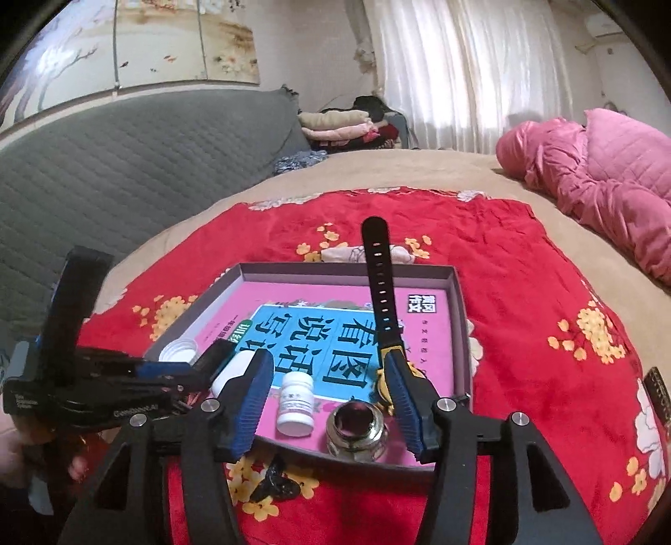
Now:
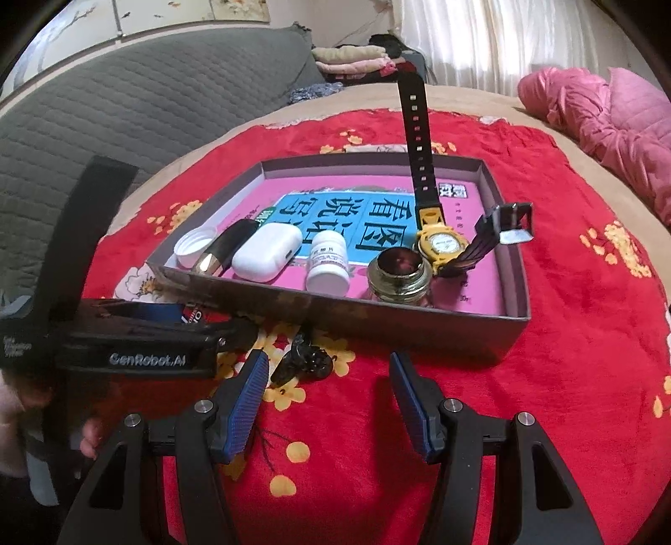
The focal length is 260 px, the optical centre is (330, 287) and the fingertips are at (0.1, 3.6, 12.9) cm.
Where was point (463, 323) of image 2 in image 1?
[411, 475]
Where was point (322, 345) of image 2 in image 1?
[291, 474]
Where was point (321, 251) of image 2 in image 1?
[289, 397]
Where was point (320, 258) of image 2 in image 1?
[287, 405]
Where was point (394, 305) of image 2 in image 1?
[348, 461]
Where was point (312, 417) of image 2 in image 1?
[285, 531]
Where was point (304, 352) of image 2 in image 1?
[276, 481]
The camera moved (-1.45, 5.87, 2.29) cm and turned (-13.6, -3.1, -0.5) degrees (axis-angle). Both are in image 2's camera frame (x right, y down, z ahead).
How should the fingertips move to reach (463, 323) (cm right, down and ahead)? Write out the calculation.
In image 1: (411, 475)
Lens distortion: too large to triangulate
Estimated depth: about 11.1 cm
Right of the camera: about 6.3 cm
Down from the camera: about 1.7 cm
From the fingertips = (right, down, depth) - fingertips = (6.3, 1.7, 11.1) - (0.1, 3.6, 12.9) = (6.2, -1.9, -1.8) cm
Between the fingers? no
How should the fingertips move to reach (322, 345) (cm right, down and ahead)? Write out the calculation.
In image 1: (291, 474)
Lens distortion: too large to triangulate
Estimated depth: about 15.5 cm
Right of the camera = (x - centre x) * depth / focal length = (322 - 330) * 15.5 / 260 = -0.5 cm
Down from the camera = (y - centre y) * depth / focal length = (345 - 287) * 15.5 / 260 = 3.5 cm
From the fingertips = (right, down, depth) - fingertips = (-0.5, 3.5, 15.5) - (0.1, 3.6, 12.9) = (-0.6, -0.1, 2.6) cm
Between the fingers? no
